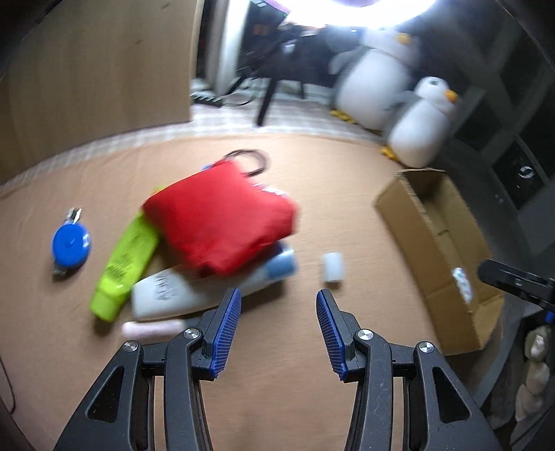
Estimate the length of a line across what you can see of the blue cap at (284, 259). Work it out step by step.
True span ≈ 3.1 cm
Edges: (272, 279), (292, 249)
Apparent span = √((292 − 272)² + (279 − 249)²) = 36 px
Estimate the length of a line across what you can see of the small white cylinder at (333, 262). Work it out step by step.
True span ≈ 3.0 cm
Edges: (333, 252), (334, 282)
Apparent span = √((334 − 333)² + (282 − 252)²) = 30 px
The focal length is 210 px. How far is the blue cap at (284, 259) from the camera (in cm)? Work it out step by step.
Depth = focal length × true span ÷ apparent span = 210 × 3.1 ÷ 36 = 18.1 cm
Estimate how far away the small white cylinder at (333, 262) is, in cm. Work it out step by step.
Depth = focal length × true span ÷ apparent span = 210 × 3.0 ÷ 30 = 21.0 cm
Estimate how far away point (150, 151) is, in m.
0.240
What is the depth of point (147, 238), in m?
0.175
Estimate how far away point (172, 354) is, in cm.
6.4
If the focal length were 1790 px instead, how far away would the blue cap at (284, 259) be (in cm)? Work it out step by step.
Depth = focal length × true span ÷ apparent span = 1790 × 3.1 ÷ 36 = 154.1 cm
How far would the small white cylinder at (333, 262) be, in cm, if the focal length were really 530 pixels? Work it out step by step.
Depth = focal length × true span ÷ apparent span = 530 × 3.0 ÷ 30 = 53.0 cm
